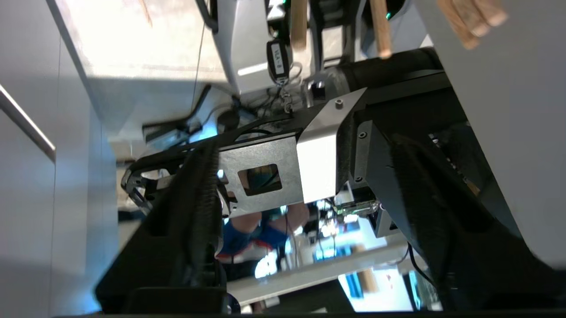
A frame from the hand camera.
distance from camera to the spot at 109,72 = 102.1 centimeters
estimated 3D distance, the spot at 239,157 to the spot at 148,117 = 114.7 centimeters
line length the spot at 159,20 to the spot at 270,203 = 75.7 centimeters
